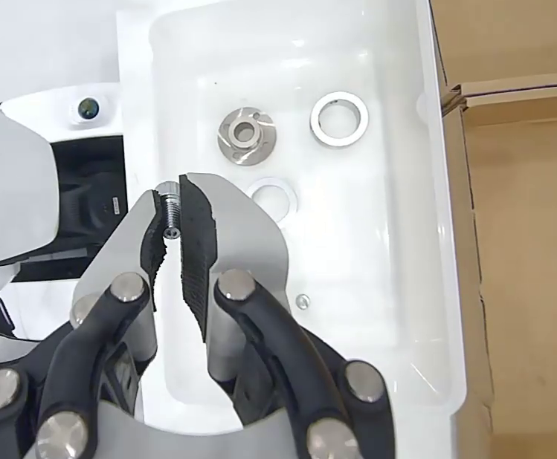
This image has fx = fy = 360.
**How far is the point at <407, 198> to the tiny nut at <303, 300> in millimeters? Answer in a sentence.**
The point at <407, 198> and the tiny nut at <303, 300> sit about 131 mm from each other.

**Which is farther away in this picture, the tiny nut at <303, 300> or the point at <258, 389>? Answer in a sentence.**
When the tiny nut at <303, 300> and the point at <258, 389> are compared by camera distance, the farther is the tiny nut at <303, 300>.

**What's the distance from my viewpoint to the small threaded bolt at <169, 209> in millimeters? Answer in a sentence.**
The depth of the small threaded bolt at <169, 209> is 120 mm.

**Say the depth of the flanged metal hub at <249, 136>. Report lengths in millimeters. Answer in a sentence.**
The depth at the flanged metal hub at <249, 136> is 334 mm.

